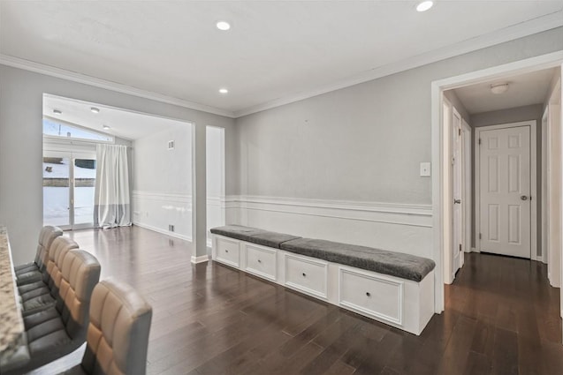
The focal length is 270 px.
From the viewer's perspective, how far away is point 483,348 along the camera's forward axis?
6.57 feet

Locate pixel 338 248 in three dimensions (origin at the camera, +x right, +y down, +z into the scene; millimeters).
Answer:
(601, 646, 2841)

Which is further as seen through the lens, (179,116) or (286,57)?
(179,116)

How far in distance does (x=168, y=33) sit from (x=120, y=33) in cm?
39

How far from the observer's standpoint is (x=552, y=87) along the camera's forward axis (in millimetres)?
3038

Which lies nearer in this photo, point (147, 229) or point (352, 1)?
point (352, 1)

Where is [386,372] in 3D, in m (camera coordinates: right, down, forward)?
(0.69, 1.21, 1.75)

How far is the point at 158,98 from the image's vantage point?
3722 mm

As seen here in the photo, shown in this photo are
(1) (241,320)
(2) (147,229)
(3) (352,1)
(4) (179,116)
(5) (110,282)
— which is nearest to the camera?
(5) (110,282)

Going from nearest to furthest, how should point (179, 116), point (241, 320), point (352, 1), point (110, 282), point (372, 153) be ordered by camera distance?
point (110, 282), point (352, 1), point (241, 320), point (372, 153), point (179, 116)

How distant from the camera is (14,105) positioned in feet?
8.60

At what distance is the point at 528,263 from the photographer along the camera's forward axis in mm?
3992

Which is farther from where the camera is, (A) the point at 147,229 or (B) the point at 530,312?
(A) the point at 147,229

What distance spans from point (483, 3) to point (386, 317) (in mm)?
2500

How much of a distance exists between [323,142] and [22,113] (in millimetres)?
3215

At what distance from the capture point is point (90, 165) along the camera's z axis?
24.0ft

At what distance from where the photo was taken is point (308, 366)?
5.95ft

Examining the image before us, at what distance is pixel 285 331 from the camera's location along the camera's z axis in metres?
2.25

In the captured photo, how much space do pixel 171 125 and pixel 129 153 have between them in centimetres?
277

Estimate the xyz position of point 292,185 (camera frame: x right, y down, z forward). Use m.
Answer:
(0.17, -0.03, 3.86)

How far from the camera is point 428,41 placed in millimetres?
2357

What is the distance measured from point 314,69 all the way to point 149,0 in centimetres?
168

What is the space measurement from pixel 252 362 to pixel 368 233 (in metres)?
1.79
